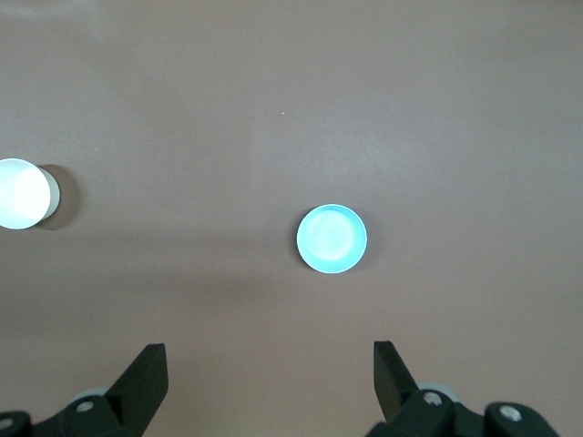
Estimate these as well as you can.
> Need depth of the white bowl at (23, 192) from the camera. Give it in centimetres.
61.5 cm
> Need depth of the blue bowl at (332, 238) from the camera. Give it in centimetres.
64.3 cm
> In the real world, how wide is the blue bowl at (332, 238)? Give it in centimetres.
12.5 cm
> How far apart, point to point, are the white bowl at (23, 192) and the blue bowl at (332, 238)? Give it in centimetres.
55.4 cm
